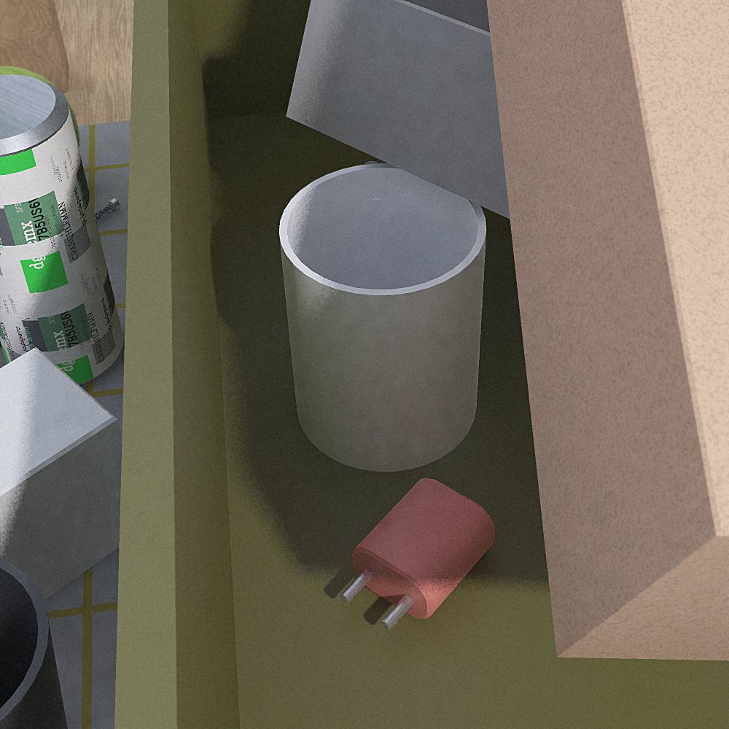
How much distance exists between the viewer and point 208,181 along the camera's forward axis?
615mm

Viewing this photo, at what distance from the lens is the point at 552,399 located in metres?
0.301

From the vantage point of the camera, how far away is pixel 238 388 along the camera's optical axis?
540 mm

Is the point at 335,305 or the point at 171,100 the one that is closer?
the point at 171,100

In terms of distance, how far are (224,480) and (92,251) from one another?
0.112m

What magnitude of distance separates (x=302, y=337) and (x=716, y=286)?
25.0cm

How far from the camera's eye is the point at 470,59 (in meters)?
0.446

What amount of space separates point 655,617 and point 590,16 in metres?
0.142

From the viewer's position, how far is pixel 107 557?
482 millimetres

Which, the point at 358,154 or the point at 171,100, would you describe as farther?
the point at 358,154

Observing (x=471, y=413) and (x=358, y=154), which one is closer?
(x=471, y=413)

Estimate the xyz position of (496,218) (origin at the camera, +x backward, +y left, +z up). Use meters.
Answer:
(-0.618, -0.067, 0.074)

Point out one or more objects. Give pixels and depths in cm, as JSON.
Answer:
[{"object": "charger", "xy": [421, 550], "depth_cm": 44.6}, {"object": "can", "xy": [50, 238], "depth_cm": 48.5}]

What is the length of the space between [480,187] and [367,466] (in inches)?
4.93

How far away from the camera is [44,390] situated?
45.2 cm

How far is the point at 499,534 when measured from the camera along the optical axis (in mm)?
480

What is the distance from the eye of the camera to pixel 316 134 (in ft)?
2.209

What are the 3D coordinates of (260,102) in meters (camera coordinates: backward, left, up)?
(-0.683, 0.058, 0.147)
